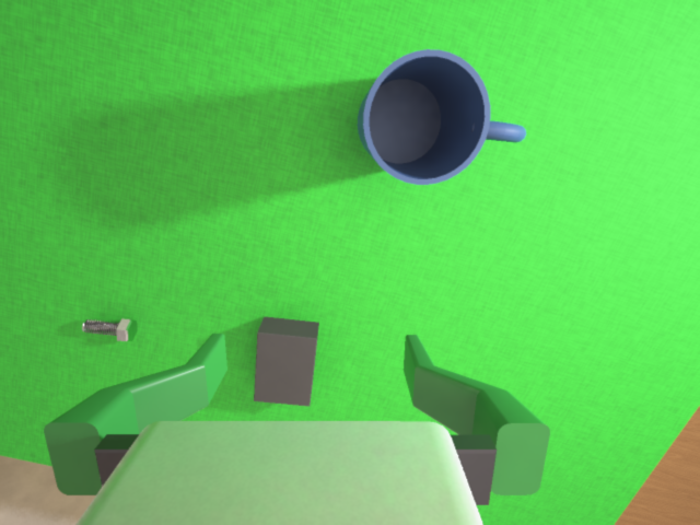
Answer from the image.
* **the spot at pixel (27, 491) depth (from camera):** 66.5cm
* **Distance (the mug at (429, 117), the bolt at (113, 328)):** 31.8cm
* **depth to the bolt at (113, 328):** 34.3cm
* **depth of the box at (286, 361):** 33.6cm
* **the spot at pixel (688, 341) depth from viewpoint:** 37.0cm
